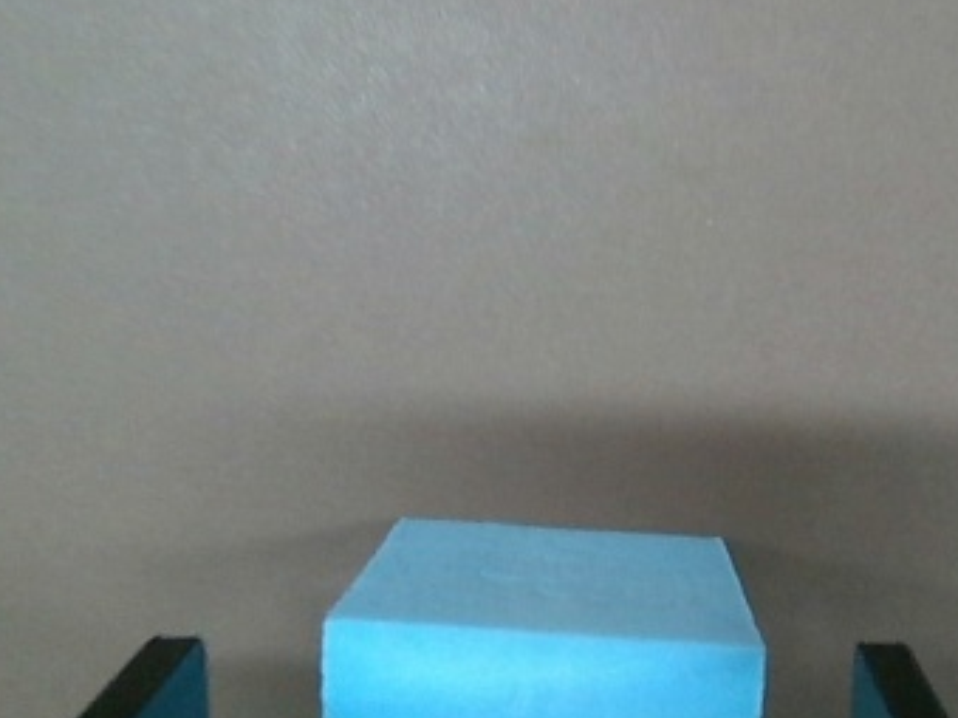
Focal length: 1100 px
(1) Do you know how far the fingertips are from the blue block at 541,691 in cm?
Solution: 2.2
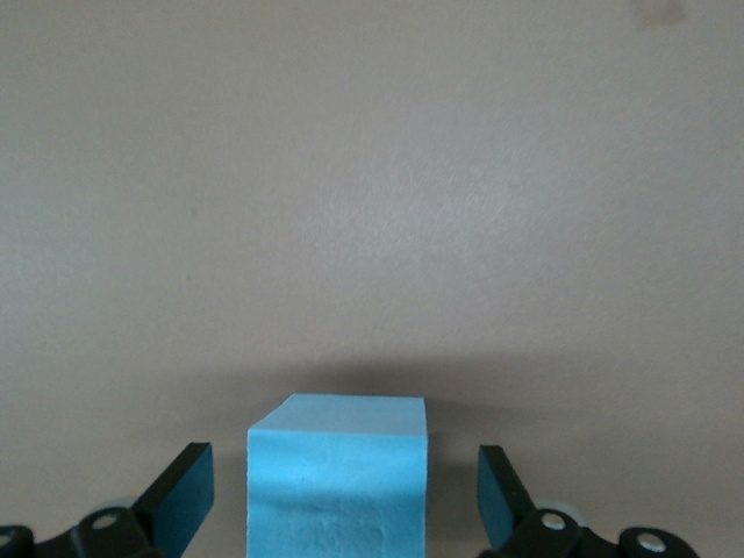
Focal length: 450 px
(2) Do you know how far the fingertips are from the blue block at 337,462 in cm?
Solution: 2.5
